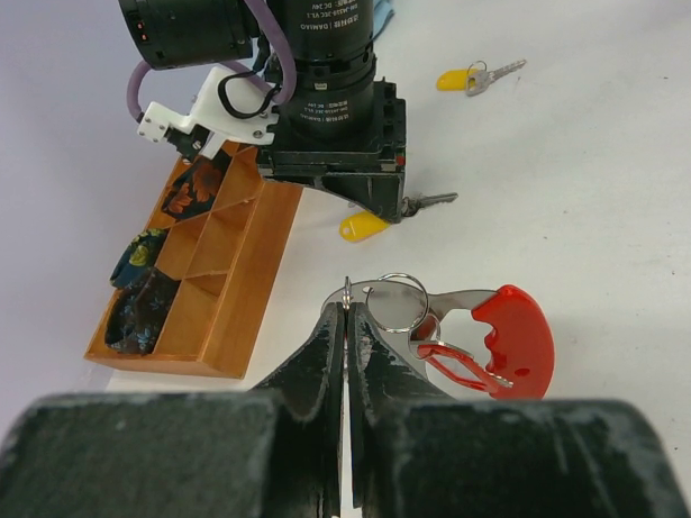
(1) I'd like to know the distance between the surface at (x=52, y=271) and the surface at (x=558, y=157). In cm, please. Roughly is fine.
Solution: 57 cm
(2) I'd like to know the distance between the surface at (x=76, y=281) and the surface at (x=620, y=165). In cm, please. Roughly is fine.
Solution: 60 cm
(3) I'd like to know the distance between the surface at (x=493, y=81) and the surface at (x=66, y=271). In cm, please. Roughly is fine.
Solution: 54 cm
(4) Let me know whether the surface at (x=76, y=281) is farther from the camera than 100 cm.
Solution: no
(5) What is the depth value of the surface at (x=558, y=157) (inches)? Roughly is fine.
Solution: 12 in
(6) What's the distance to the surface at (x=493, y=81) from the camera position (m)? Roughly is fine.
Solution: 0.37 m
